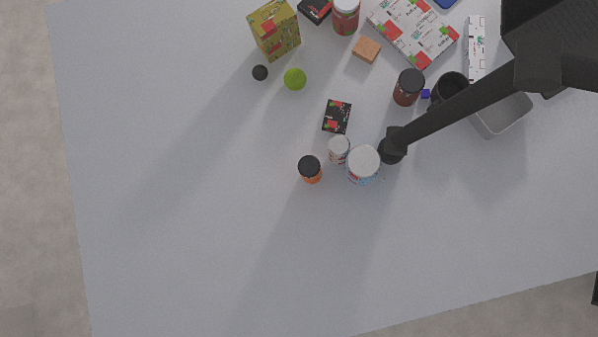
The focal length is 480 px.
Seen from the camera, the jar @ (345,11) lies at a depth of 4 feet.
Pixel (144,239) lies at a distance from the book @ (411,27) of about 3 feet.
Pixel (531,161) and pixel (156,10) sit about 4 feet from each other.
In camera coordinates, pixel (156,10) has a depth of 4 feet.
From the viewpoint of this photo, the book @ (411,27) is 4 feet away.
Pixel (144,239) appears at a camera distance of 4 feet.
